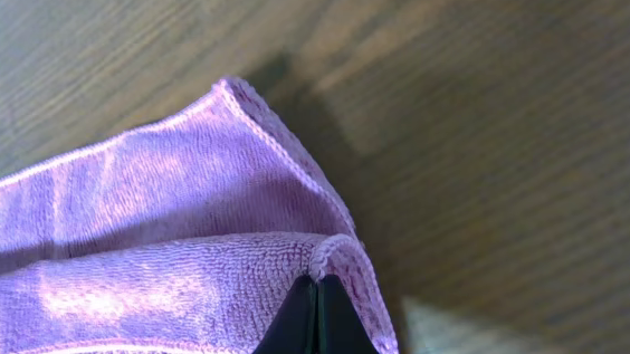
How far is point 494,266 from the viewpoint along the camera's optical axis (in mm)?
122

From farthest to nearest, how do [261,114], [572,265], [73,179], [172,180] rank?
[73,179]
[172,180]
[261,114]
[572,265]

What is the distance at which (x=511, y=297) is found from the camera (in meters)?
0.119

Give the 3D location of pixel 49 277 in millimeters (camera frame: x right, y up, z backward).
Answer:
(-119, -45, -161)

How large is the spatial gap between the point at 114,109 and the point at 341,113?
12.5 cm

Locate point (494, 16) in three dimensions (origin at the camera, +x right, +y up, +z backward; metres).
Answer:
(0.067, 0.060, -0.133)

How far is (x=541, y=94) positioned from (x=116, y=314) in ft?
0.579

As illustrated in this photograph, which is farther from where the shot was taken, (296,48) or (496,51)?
(296,48)

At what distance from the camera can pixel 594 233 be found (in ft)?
0.373

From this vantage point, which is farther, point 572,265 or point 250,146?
point 250,146

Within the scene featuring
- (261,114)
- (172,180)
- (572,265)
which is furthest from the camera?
(172,180)

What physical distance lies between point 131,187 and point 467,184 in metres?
0.152

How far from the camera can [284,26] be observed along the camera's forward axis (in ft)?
0.535

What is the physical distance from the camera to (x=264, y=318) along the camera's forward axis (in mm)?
108

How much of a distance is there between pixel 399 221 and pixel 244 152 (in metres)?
0.070

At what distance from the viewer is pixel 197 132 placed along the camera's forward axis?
0.166m

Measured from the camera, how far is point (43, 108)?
21.1cm

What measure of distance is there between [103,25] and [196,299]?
17.3cm

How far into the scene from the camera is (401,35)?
144 millimetres

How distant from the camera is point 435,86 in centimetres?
13.7

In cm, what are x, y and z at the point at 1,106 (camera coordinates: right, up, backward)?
(-19.7, 4.4, -22.5)

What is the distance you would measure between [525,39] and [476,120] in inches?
1.33
